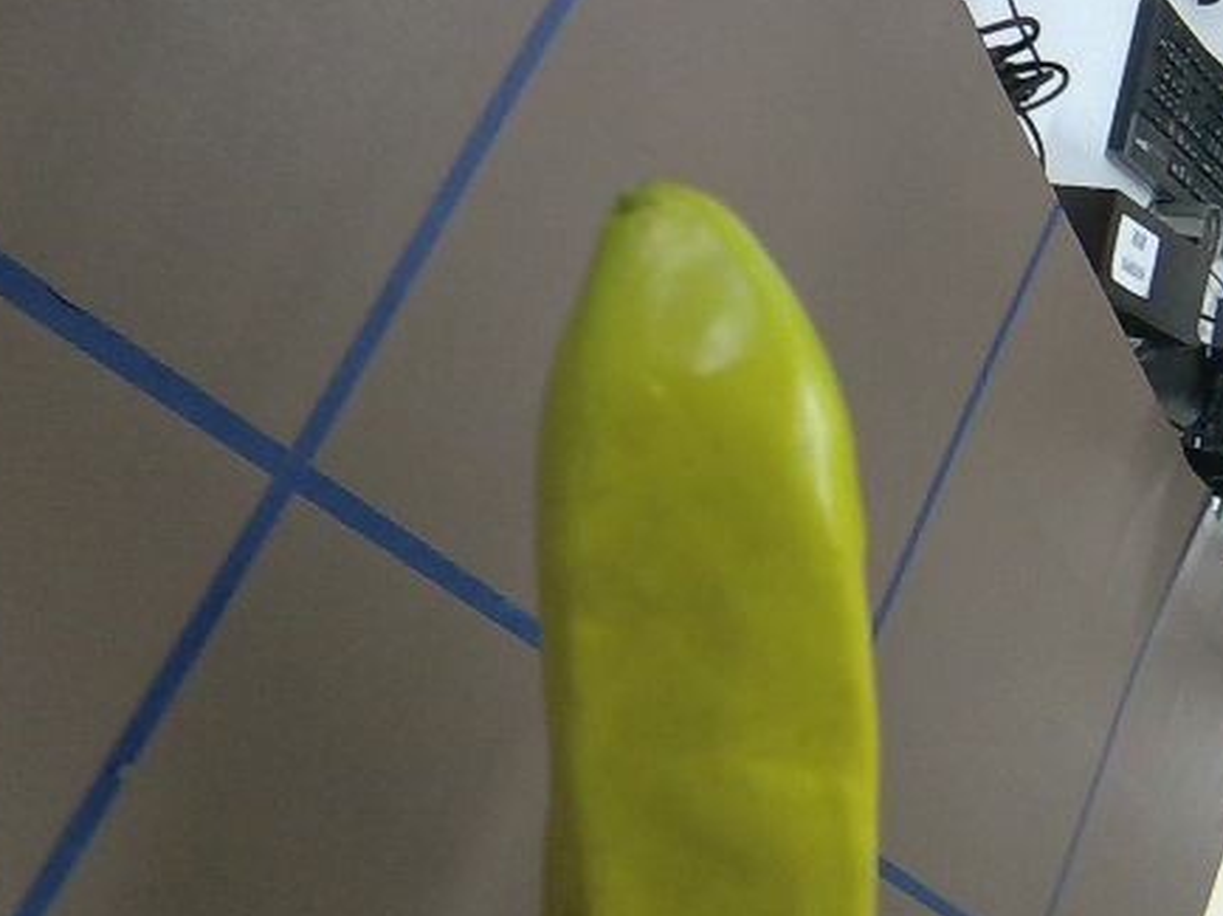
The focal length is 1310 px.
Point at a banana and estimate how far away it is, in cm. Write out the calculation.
Location: (711, 832)
Opposite edges: (542, 579), (861, 577)
Span in pixels = √((861 − 542)² + (579 − 577)²) = 319 px
Real span ≈ 3.5 cm
Distance from the camera = focal length × real span ÷ span in pixels = 1310 × 3.5 ÷ 319 = 14.4 cm
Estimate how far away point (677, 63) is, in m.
0.536
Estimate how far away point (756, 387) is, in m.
0.140
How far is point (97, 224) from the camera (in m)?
0.369
